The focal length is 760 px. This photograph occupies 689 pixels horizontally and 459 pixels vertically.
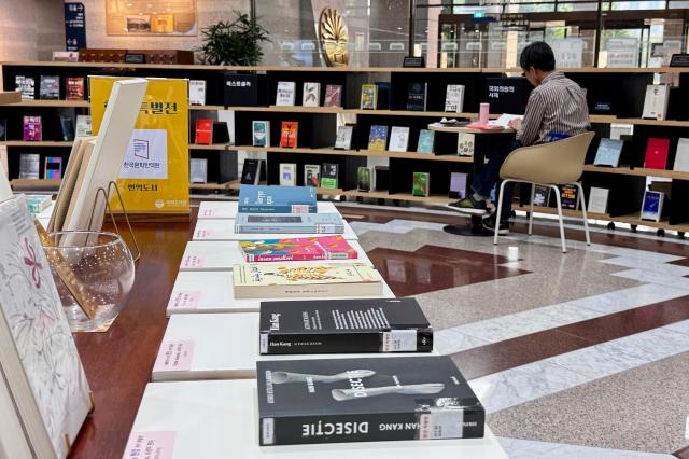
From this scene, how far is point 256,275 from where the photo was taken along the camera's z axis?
5.04 feet

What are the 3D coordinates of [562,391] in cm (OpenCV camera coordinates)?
(86, 64, 302)

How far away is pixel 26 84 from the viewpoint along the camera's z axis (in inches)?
312

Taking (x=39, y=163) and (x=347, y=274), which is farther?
(x=39, y=163)

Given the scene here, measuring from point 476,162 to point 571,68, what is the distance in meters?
1.19

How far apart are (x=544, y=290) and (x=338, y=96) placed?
350 cm

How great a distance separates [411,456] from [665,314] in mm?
3602

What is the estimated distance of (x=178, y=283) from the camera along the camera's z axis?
1.56 metres

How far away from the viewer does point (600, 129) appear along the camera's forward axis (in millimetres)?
6543

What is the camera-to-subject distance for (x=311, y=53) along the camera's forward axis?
873cm

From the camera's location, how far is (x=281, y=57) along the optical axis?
9.44 meters

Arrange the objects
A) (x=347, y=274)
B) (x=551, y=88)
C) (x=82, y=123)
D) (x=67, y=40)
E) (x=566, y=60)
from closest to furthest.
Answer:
(x=347, y=274) → (x=551, y=88) → (x=566, y=60) → (x=82, y=123) → (x=67, y=40)

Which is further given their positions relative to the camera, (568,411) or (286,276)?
(568,411)

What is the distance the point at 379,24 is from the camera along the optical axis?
355 inches

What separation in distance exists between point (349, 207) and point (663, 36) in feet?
12.3

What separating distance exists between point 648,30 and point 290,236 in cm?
717

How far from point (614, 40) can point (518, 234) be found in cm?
184

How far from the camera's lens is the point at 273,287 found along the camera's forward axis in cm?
145

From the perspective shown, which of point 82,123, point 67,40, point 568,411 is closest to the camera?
point 568,411

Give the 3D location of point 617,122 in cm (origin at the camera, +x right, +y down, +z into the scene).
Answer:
(215, -84, 601)

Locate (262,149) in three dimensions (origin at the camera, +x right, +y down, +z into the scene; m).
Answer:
(-0.81, -0.79, 7.54)

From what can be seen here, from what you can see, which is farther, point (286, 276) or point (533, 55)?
point (533, 55)

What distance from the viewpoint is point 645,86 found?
20.1ft
